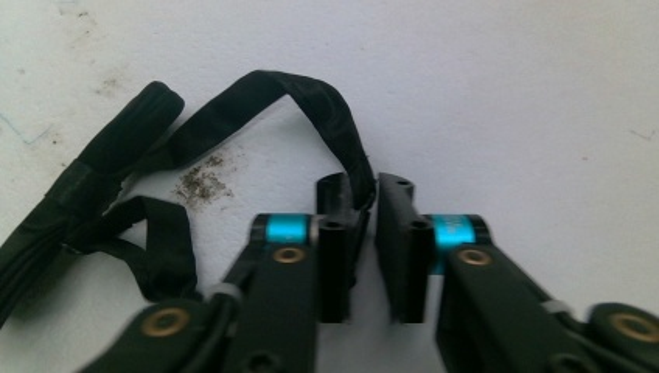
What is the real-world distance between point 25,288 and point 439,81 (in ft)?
0.509

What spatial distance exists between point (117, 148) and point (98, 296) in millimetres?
53

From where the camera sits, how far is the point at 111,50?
162 millimetres

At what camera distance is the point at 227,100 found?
4.89 inches

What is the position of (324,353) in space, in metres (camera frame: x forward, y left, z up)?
(0.102, 0.002, -0.051)

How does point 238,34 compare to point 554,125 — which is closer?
point 554,125

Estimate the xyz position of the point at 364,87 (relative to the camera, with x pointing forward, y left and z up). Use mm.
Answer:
(133, -14, 39)

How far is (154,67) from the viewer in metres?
0.154

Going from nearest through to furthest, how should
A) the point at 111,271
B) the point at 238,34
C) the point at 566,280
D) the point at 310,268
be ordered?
the point at 310,268, the point at 566,280, the point at 111,271, the point at 238,34

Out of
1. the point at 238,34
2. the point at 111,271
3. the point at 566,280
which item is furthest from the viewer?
the point at 238,34

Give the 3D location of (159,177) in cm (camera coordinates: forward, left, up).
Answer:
(13.1, 6.7, 0.3)

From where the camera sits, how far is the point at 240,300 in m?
0.065

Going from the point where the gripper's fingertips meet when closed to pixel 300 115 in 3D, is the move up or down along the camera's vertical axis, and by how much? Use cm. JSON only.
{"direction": "up", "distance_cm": 3.5}

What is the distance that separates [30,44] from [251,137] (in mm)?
140

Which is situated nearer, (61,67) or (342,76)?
(342,76)

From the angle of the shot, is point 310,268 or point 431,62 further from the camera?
point 431,62

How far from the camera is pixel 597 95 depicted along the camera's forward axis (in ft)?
0.389

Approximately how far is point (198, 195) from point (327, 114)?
5.8 centimetres

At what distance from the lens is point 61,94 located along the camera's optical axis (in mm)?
156

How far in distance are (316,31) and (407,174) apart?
7.7cm

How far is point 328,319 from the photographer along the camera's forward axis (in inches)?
3.22

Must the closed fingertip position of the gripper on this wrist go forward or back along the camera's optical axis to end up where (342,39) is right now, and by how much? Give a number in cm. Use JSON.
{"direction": "forward", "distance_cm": 3.0}

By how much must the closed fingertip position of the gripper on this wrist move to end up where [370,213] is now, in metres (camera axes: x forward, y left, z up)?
(-0.014, -0.003, -0.001)

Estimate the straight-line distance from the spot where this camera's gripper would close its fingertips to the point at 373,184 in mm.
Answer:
15

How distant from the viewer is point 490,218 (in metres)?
0.109

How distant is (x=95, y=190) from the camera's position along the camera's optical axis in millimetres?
114

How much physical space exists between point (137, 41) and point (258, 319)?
163mm
